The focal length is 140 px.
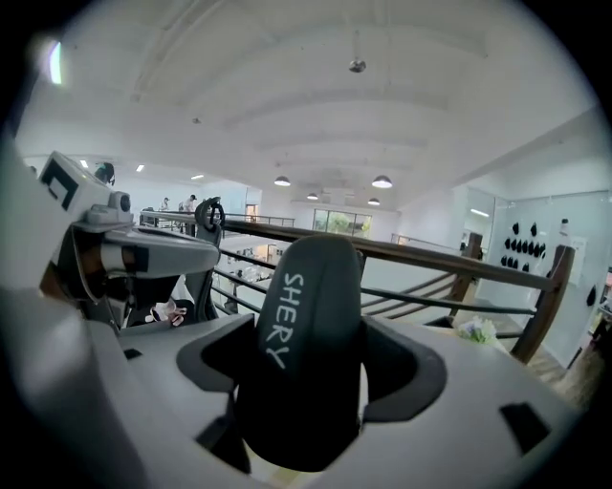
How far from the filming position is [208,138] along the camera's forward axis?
3289 mm

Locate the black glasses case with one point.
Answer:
[306,335]

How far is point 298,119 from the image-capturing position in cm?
312.4

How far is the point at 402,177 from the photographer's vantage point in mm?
5057

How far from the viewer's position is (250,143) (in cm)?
432.7

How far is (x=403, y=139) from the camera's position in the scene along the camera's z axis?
306.0 cm

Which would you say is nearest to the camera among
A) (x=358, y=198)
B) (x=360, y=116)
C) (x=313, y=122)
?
(x=360, y=116)

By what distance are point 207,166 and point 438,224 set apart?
695.2 cm

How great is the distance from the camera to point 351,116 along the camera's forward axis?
274.0cm

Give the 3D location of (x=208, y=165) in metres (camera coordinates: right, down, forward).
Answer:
(-3.300, -2.656, 3.849)

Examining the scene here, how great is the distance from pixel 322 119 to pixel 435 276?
423.1 cm

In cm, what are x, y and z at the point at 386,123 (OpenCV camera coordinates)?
(194.7, -305.0, 268.5)

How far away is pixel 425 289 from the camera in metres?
1.718

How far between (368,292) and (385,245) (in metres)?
0.245

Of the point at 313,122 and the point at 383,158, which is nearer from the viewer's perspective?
the point at 313,122

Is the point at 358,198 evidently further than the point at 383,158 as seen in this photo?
Yes

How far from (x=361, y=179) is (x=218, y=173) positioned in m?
5.885

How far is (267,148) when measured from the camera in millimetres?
4661
